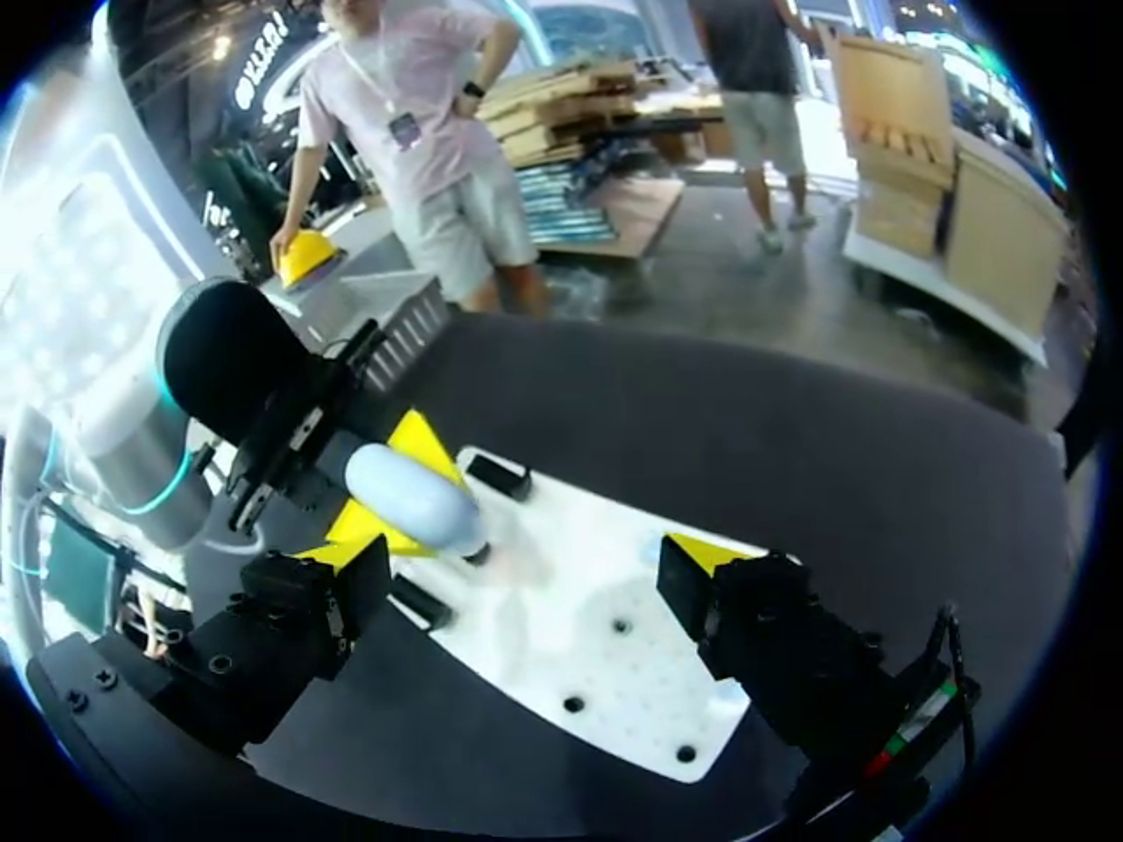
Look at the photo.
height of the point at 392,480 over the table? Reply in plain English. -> Relative to the table, the height of the point at 392,480 is 173 millimeters.
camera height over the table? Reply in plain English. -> The camera is 258 millimeters above the table.
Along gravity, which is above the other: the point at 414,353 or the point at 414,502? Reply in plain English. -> Of the point at 414,353 and the point at 414,502, the point at 414,502 is higher.
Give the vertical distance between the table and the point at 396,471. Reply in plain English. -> Measured up from the table, the point at 396,471 is at 173 millimeters.
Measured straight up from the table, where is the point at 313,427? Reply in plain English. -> The point at 313,427 is 167 millimeters above the table.
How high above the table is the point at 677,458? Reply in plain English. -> Measured up from the table, the point at 677,458 is at 0 millimeters.
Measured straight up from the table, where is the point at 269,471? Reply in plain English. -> Relative to the table, the height of the point at 269,471 is 174 millimeters.
